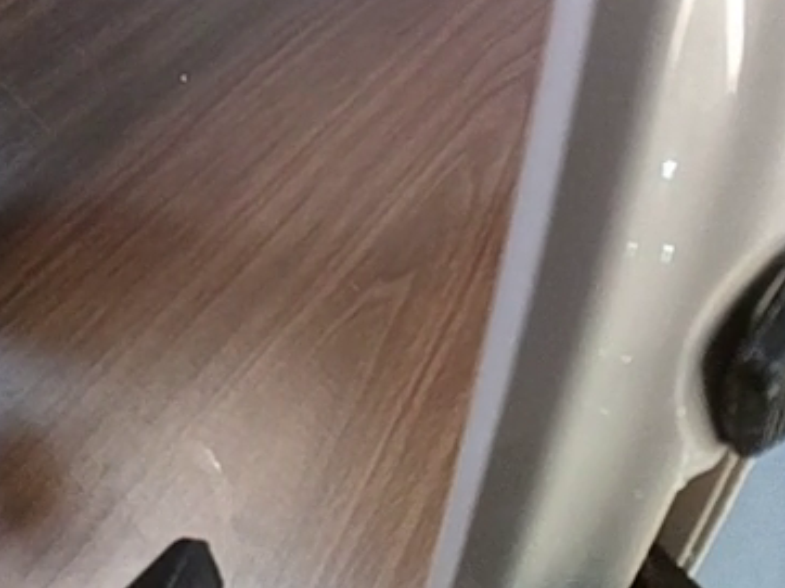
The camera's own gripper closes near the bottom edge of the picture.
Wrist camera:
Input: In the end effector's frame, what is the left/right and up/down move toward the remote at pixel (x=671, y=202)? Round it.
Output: right by 2 centimetres, up by 6 centimetres
